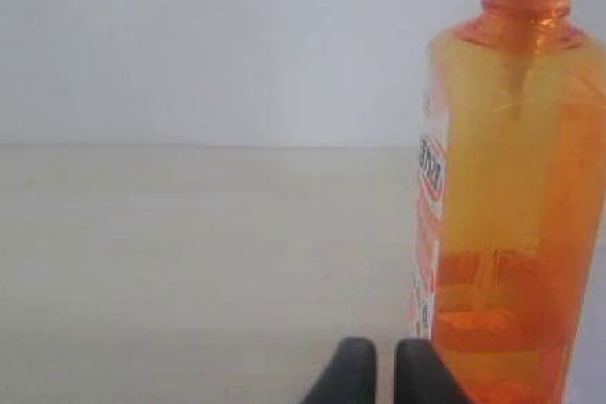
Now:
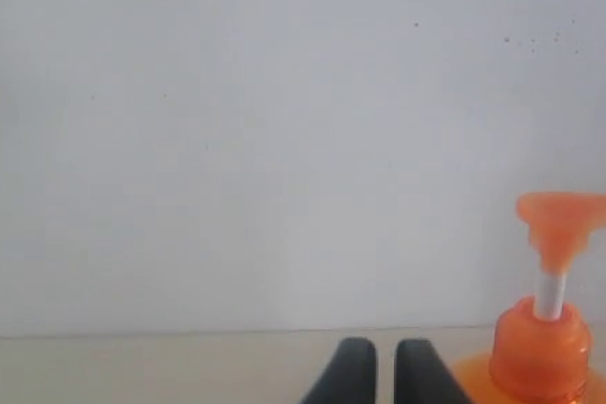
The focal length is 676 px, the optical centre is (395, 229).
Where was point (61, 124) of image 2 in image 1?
out of view
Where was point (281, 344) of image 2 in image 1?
[280, 158]
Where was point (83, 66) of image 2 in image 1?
out of view
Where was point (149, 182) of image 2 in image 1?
out of view
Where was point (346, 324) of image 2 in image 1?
[342, 143]
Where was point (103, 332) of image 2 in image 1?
[108, 143]
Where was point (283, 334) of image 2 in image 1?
[281, 151]
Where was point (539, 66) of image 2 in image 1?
out of view
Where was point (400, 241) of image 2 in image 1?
[395, 55]
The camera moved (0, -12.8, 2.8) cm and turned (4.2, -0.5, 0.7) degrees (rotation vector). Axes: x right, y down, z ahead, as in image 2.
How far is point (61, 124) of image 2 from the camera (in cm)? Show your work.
In image 1: out of view, so can't triangulate
Depth by eye: about 54.8 cm
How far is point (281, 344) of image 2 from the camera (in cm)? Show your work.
In image 1: (280, 158)
Lens distortion: small
With the camera's turn undone = (280, 158) rotated by (-4.2, 0.5, -0.7) degrees = (286, 209)
Disparity in y = 209 - 344 = -135 px
Pixels from centre = 209 - 229 = -20 px
Depth = (focal length * move down - pixels from centre * move ahead) / disparity = (676 * (-12.8) - (-20) * 2.8) / (-135) = (-8652.8 - (-56)) / (-135) = -8596.8 / (-135) = 63.7 cm
